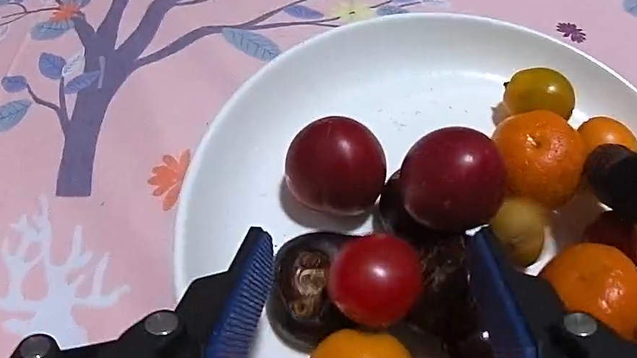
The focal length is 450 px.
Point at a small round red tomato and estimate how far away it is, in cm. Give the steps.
Position in the image: (376, 279)
Endpoints: (345, 316), (407, 241)
Apparent span = √((407 - 345)² + (316 - 241)²) = 97 px
Physical span ≈ 3.0 cm
Distance = focal length × physical span / apparent span = 450 × 3.0 / 97 = 13.9 cm
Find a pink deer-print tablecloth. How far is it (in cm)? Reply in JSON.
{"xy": [12, 100], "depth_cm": 22.1}
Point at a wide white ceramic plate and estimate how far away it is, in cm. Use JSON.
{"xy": [413, 70], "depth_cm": 24.6}
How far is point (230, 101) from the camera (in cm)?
19.0
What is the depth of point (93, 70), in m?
0.24
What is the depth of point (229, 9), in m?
0.30
